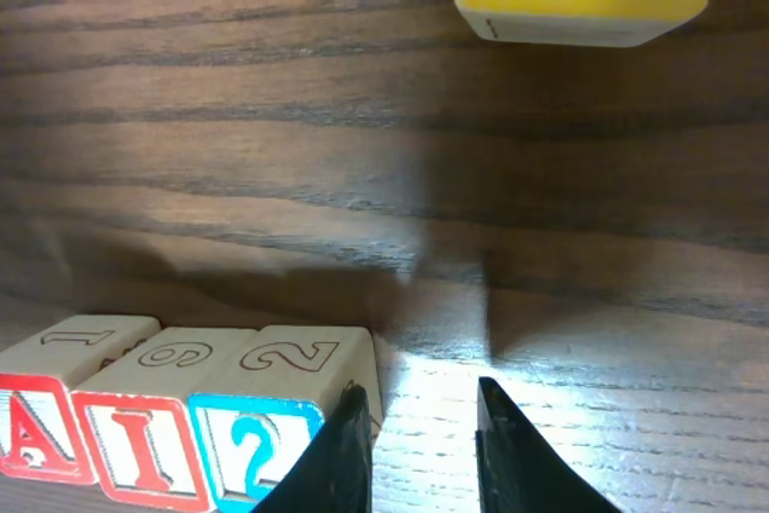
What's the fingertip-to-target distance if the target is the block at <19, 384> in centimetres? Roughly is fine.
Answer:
about 9 centimetres
